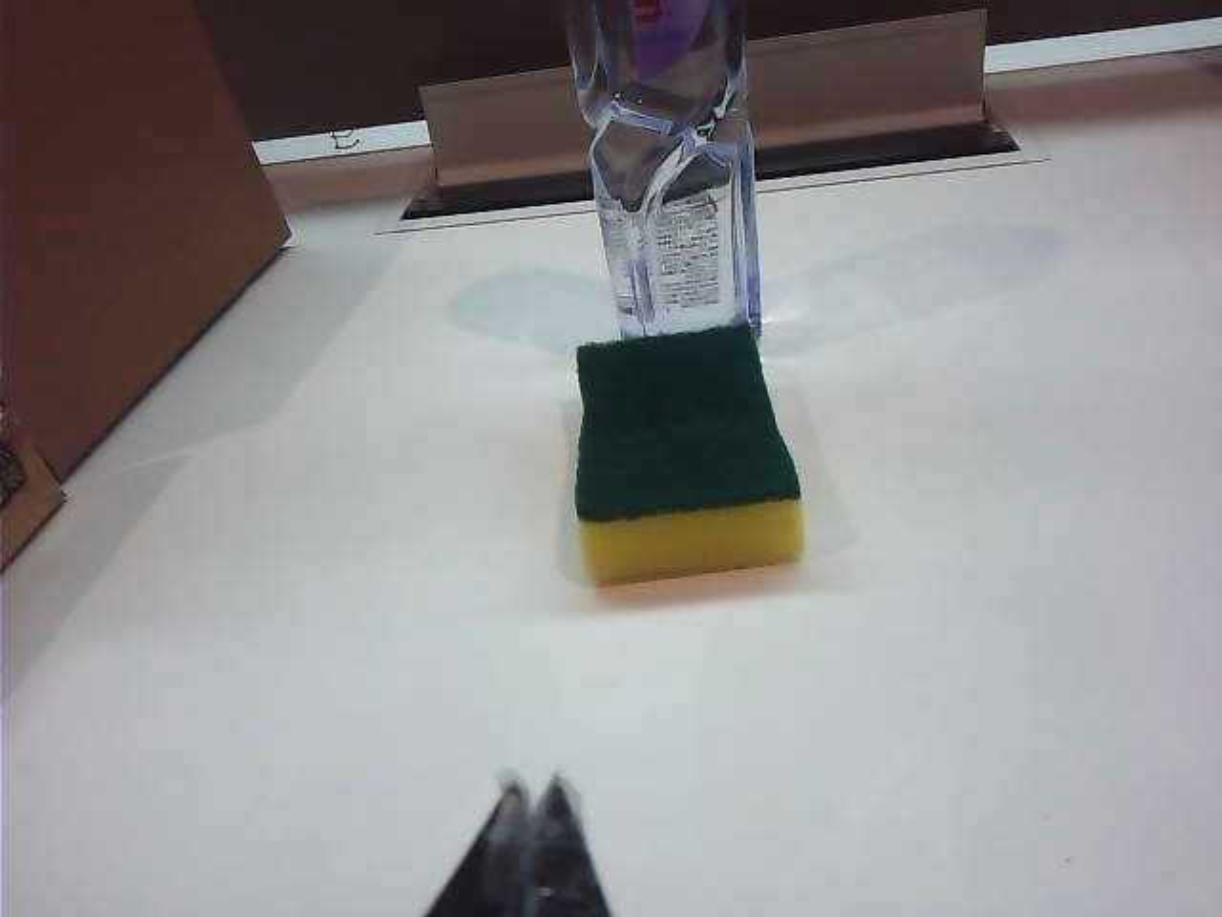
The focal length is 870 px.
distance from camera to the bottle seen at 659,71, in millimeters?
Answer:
289 millimeters
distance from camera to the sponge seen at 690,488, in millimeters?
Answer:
267 millimeters
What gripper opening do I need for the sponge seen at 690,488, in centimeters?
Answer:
6.6 centimeters
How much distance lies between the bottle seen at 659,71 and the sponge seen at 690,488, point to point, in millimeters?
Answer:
139 millimeters
